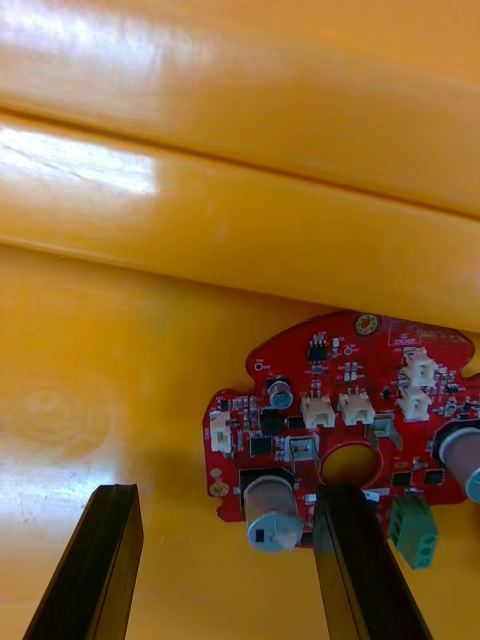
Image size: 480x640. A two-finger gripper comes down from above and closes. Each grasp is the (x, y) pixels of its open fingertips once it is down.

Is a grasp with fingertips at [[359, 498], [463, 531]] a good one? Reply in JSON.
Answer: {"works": true}

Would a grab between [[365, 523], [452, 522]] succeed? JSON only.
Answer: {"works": true}

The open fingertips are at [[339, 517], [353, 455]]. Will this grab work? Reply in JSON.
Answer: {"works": false, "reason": "misses"}

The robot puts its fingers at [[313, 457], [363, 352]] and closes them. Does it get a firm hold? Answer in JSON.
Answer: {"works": true}

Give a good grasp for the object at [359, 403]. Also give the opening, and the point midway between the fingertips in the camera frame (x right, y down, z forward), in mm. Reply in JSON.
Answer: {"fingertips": [[329, 443], [338, 366]], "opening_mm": 27, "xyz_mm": [30, 28, 113]}

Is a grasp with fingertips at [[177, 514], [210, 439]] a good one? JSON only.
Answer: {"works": false, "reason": "misses"}

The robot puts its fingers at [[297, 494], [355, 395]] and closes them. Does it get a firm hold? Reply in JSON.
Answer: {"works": false, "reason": "finger_hits_object"}

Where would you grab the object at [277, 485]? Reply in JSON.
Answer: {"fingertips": [[209, 507], [331, 487]]}

